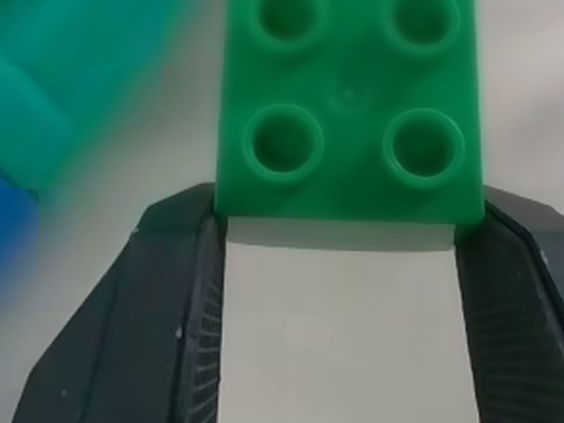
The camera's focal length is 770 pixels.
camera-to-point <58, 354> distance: 6.8 cm
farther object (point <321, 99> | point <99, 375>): point <321, 99>
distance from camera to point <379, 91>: 9.2 cm
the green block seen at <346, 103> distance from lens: 9.2 cm
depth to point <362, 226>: 9.1 cm
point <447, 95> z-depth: 9.2 cm
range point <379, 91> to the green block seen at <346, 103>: 0.4 cm
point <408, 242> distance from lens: 9.7 cm
